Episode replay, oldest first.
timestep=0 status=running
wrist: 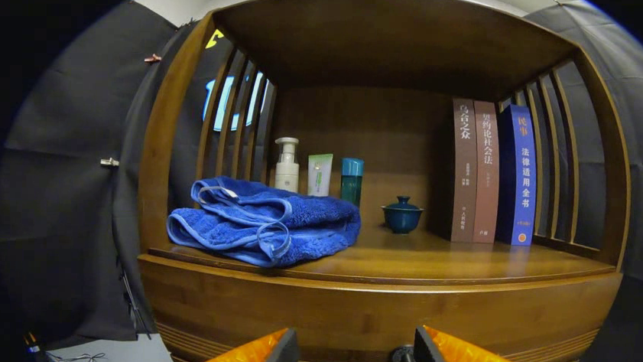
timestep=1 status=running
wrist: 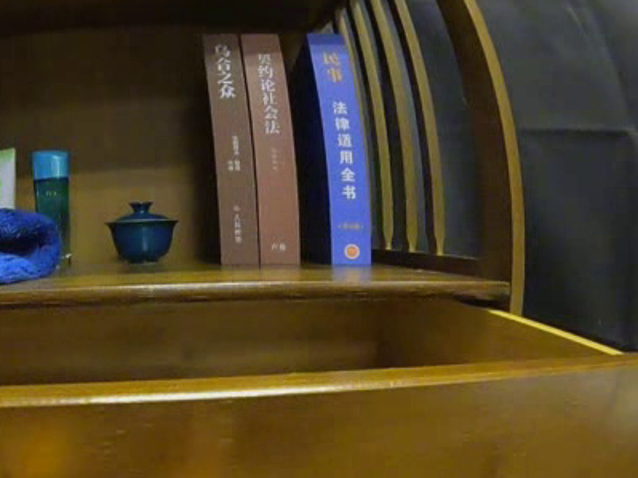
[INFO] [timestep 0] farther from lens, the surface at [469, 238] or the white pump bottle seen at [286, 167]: the white pump bottle seen at [286, 167]
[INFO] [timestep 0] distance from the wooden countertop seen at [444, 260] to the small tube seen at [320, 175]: 282 mm
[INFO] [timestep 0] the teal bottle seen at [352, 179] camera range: 435 mm
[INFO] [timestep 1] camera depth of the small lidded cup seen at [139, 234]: 499 mm
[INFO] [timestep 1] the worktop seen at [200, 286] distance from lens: 283 mm
